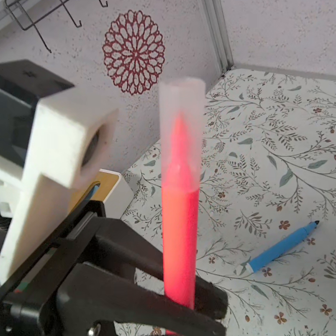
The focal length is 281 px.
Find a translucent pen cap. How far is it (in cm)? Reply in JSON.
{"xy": [181, 134], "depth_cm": 9.7}
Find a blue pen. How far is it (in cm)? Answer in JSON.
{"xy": [281, 250], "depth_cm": 40.7}
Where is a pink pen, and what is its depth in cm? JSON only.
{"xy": [179, 239], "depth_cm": 11.7}
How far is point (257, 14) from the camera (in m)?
0.66
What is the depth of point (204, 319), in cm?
13.3
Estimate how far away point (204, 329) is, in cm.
13.1
